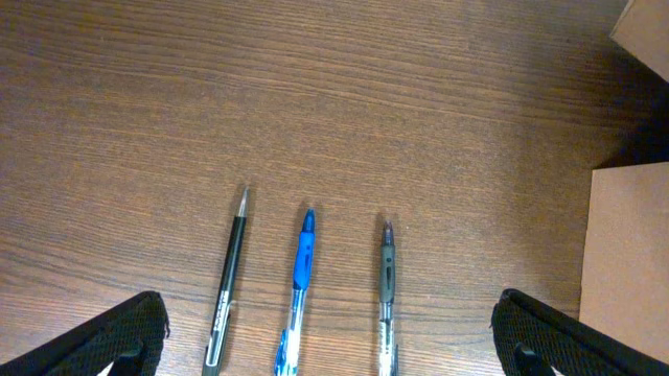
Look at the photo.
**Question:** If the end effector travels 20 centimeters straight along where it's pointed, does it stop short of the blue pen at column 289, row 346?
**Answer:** No

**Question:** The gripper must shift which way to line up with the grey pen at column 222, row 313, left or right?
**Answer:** left

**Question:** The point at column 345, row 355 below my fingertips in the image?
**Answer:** Yes

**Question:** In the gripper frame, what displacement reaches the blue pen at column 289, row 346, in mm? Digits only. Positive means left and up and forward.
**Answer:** [33, -136, 97]

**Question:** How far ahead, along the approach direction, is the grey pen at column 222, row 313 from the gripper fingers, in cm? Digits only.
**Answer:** 11

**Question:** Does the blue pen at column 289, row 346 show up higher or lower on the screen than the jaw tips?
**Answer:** Lower

